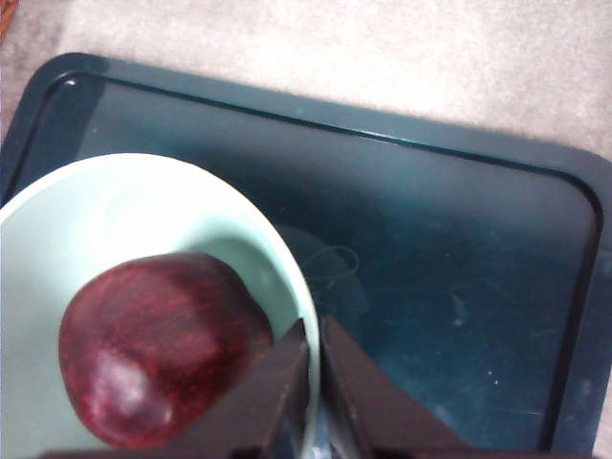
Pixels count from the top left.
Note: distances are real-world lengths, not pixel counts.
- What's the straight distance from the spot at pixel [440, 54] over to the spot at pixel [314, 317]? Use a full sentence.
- Between the spot at pixel [440, 54] and the spot at pixel [314, 317], the distance is 13.1cm.
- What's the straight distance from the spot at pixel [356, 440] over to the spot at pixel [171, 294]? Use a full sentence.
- Between the spot at pixel [356, 440] and the spot at pixel [171, 294], the distance is 6.4cm.
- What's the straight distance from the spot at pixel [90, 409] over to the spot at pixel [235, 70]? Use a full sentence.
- Between the spot at pixel [90, 409] and the spot at pixel [235, 70], the distance is 14.9cm.
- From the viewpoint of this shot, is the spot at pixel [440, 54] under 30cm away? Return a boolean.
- true
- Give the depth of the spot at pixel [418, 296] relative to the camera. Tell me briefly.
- The depth of the spot at pixel [418, 296] is 16.1cm.
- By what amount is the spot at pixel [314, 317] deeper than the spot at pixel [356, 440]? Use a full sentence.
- The distance from the camera to the spot at pixel [314, 317] exceeds that to the spot at pixel [356, 440] by 2.8cm.
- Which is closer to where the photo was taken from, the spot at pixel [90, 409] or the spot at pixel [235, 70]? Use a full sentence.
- Between the spot at pixel [235, 70] and the spot at pixel [90, 409], the nearer to the camera turns out to be the spot at pixel [90, 409].
